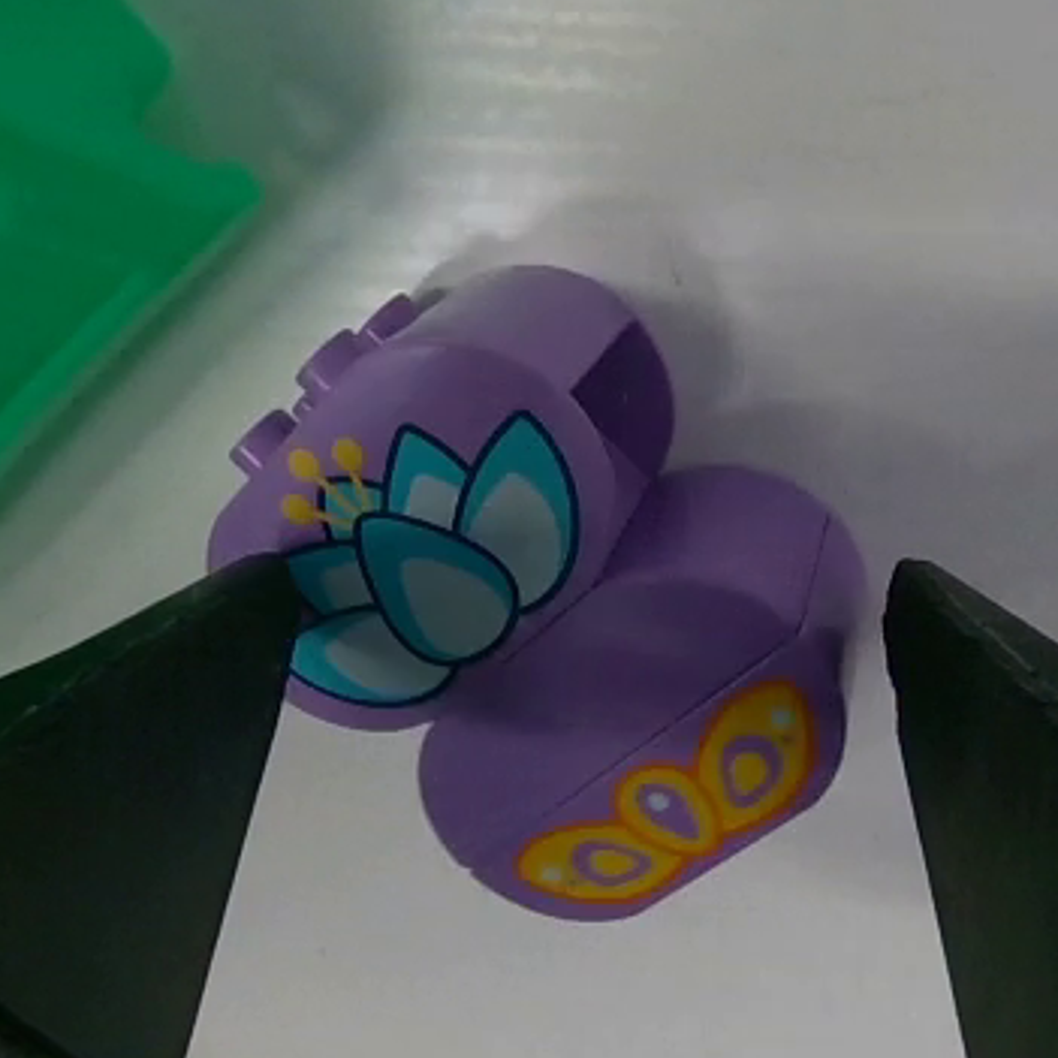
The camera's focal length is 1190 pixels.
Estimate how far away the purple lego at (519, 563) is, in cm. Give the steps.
True size ≈ 8.1 cm
Opposite edges: (313, 355), (777, 825)
Size in the image = √((777 - 313)² + (825 - 355)²) = 660 px
Distance from the camera = focal length · true size / size in the image = 1190 · 8.1 / 660 = 14.6 cm
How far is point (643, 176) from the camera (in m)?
0.150
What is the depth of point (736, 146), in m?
0.146
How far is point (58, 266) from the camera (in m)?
0.132
